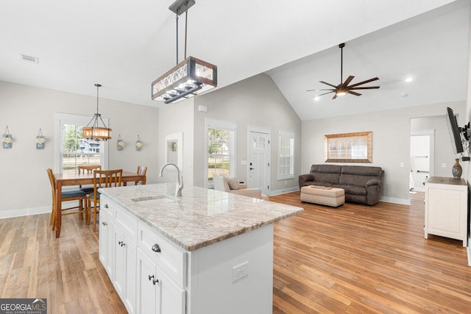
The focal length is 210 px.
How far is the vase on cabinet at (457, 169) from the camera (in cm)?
374.3
